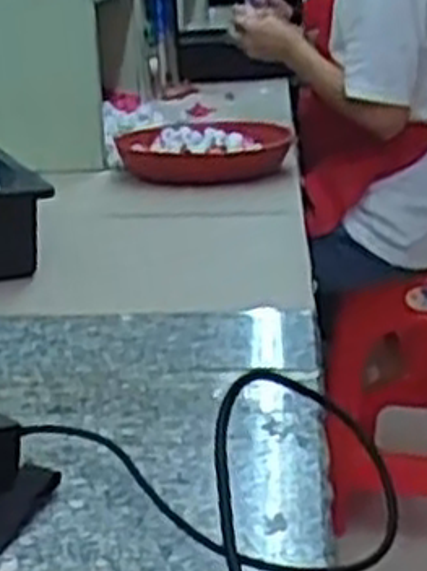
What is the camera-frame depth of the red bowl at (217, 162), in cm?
160.8
